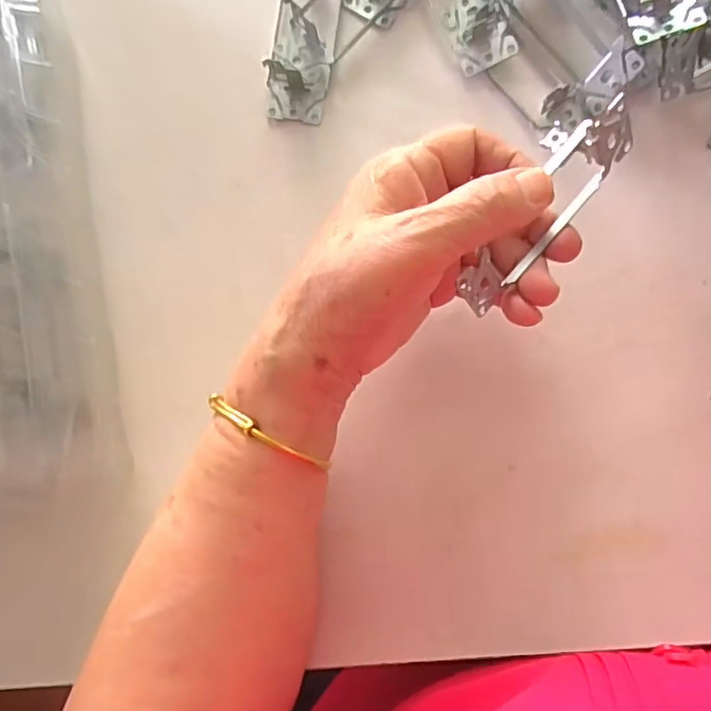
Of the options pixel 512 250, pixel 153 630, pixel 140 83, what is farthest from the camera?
pixel 140 83

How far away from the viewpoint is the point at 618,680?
8.09 inches

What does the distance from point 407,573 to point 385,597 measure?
0.017 m

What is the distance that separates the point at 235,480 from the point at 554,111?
27.0 cm

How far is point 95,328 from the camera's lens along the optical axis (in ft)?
1.099

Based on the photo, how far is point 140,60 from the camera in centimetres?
36.3

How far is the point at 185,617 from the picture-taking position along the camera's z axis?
0.792 feet

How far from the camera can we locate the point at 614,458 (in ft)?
0.990

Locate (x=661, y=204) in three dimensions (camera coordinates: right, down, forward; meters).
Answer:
(0.171, -0.084, 0.316)

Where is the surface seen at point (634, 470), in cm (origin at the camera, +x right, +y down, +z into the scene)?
(15.2, 6.3, 29.8)

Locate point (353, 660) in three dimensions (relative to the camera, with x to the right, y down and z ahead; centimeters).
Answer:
(-0.1, 16.4, 29.5)

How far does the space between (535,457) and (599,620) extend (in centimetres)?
9.0

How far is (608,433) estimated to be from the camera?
305 mm

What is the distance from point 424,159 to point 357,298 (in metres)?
0.072

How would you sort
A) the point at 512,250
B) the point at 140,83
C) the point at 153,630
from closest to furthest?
the point at 153,630 → the point at 512,250 → the point at 140,83

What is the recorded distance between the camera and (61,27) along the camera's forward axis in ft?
1.214

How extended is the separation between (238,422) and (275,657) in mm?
117

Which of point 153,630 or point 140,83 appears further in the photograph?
point 140,83

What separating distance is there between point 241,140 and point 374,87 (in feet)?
0.276

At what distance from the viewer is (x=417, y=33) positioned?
0.348m

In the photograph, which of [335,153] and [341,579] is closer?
[341,579]

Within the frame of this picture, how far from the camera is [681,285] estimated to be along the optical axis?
1.014ft
